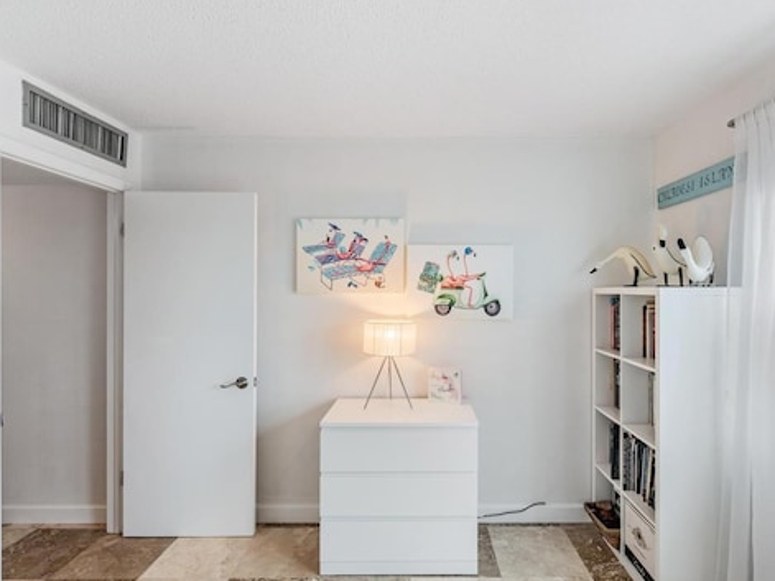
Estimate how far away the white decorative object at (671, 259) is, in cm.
232.8
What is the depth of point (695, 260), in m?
2.135
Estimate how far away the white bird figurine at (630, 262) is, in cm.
260.0
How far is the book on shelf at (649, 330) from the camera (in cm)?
240.3
